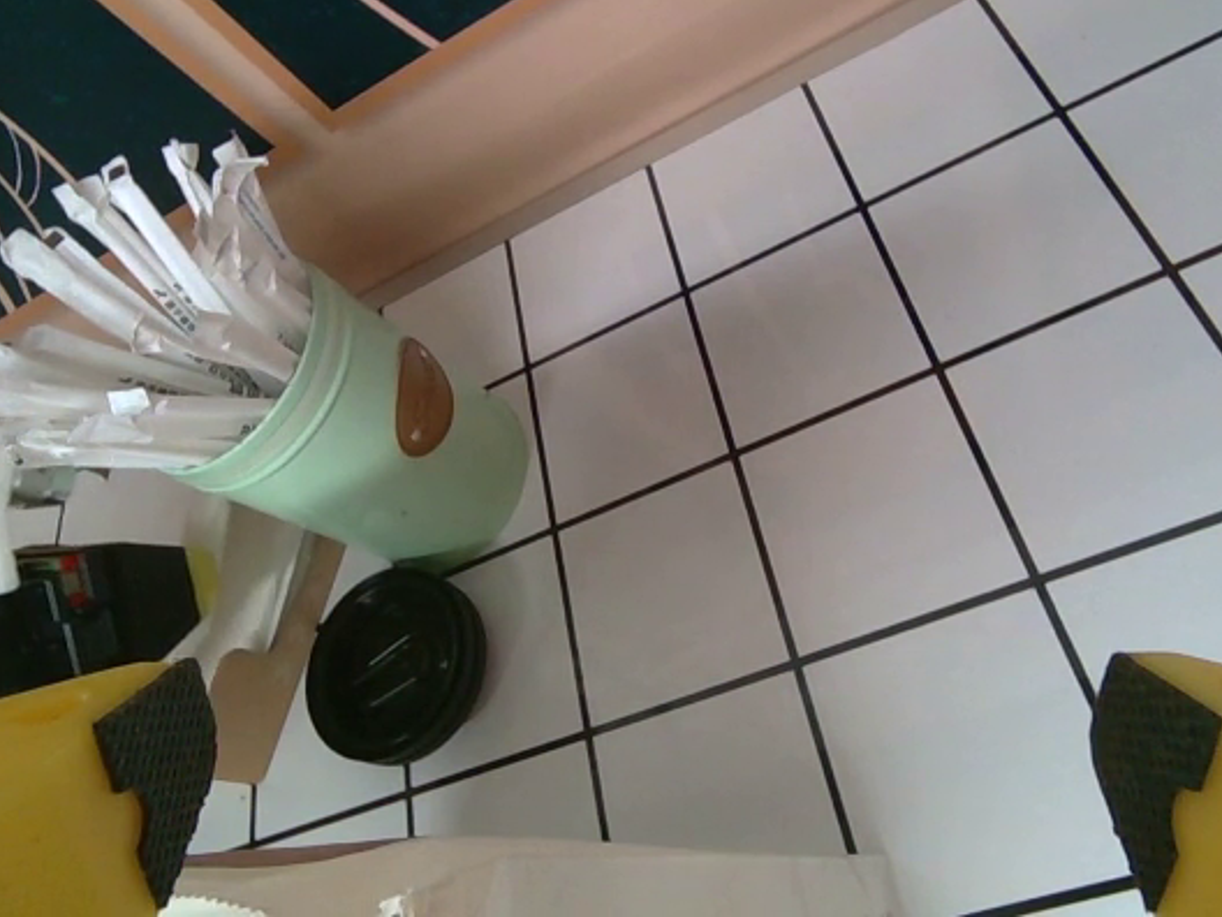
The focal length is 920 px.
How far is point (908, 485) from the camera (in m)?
0.385
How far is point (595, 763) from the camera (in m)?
0.395
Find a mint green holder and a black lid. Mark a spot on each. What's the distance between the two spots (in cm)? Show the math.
Mint green holder: pixel (322, 466), depth ≈ 37.7 cm
Black lid: pixel (394, 672), depth ≈ 44.3 cm
Difference across the image ≈ 10.8 cm
Depth difference = 44.3 − 37.7 = 6.6 cm
Total distance = √(difference across the image² + depth difference²) = √(10.8² + 6.6²) = 12.7 cm
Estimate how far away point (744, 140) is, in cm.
51.4
